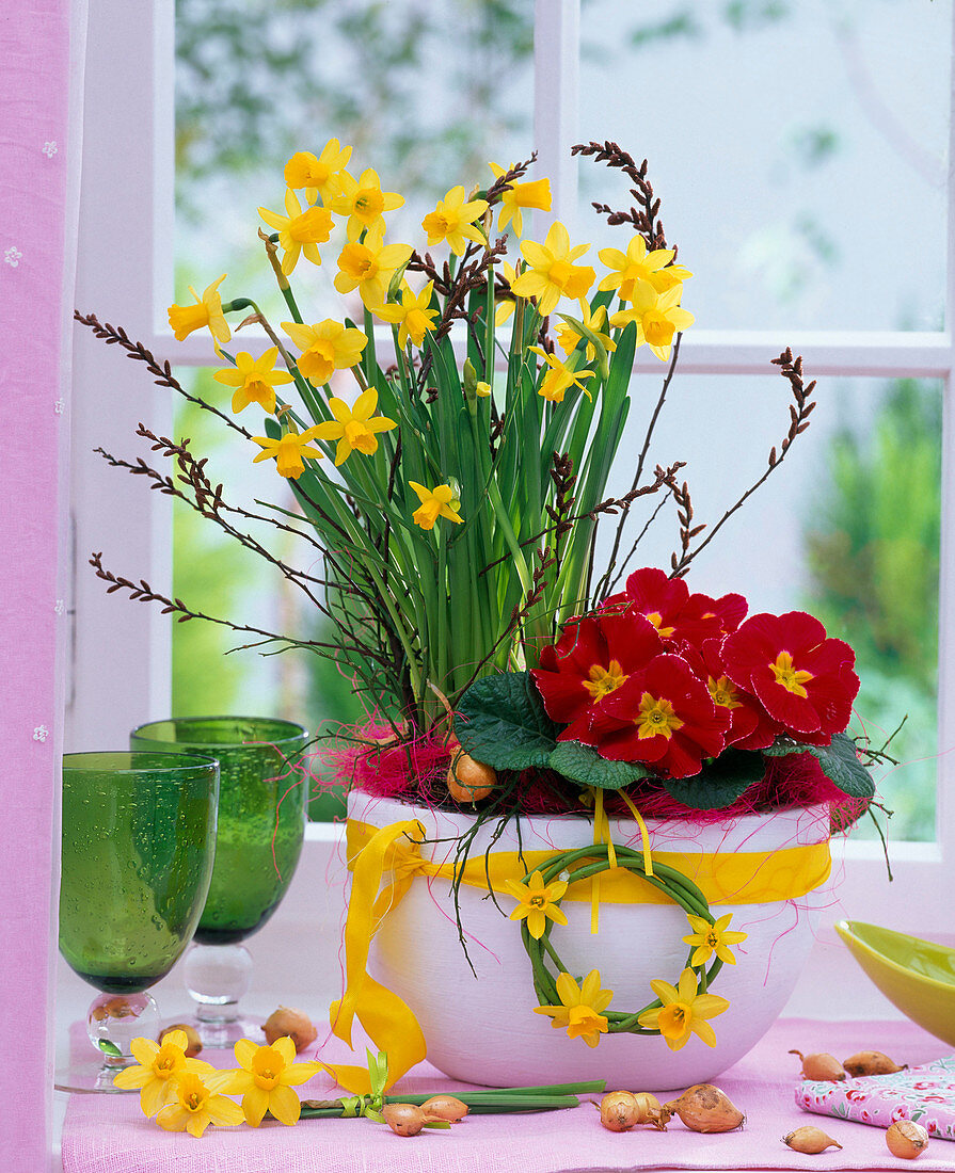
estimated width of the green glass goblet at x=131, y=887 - 6 cm.
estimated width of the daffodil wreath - 9 cm.
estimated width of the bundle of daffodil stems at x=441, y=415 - 17 cm.
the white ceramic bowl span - 18 cm.
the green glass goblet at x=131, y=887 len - 14 cm.
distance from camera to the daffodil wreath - 69 cm.
